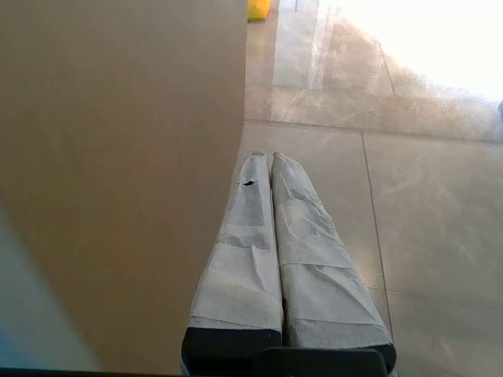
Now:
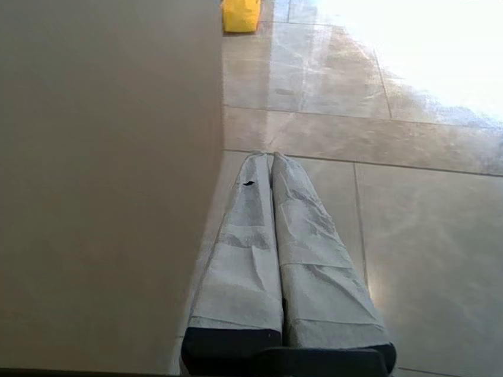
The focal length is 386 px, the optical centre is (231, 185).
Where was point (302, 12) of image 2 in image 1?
[309, 2]
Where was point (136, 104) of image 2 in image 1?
[207, 42]
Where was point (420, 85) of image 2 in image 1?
[420, 67]
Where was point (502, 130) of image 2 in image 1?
[496, 104]
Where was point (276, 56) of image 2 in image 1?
[286, 41]
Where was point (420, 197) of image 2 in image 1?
[422, 160]
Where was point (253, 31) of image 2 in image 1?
[264, 18]
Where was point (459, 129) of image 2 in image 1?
[457, 104]
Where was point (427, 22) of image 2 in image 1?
[426, 11]
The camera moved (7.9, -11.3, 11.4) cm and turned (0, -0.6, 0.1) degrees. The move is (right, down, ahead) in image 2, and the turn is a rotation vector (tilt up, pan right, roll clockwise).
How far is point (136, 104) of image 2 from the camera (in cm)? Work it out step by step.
In image 1: (207, 42)
Lens distortion: small
Without the rotation = (207, 42) rotated by (0, 0.6, -0.1) degrees = (211, 42)
Shift in x = 211 - 136 = 75 px
Pixels from centre = 211 - 231 = -20 px
Depth = (focal length * move right - pixels from centre * move ahead) / shift = (386 * 7.9 - (-20) * 11.4) / 75 = (3049.4 - (-228)) / 75 = 3277.4 / 75 = 43.7 cm
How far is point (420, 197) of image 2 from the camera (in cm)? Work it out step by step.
In image 1: (422, 160)
Lens distortion: small
Without the rotation = (422, 160) rotated by (0, 0.6, -0.1) degrees = (427, 160)
Shift in y = 160 - 197 = -37 px
Pixels from centre = 160 - 185 = -25 px
Depth = (focal length * move down - pixels from centre * move ahead) / shift = (386 * (-11.3) - (-25) * 11.4) / (-37) = (-4361.8 - (-285)) / (-37) = -4076.8 / (-37) = 110.2 cm
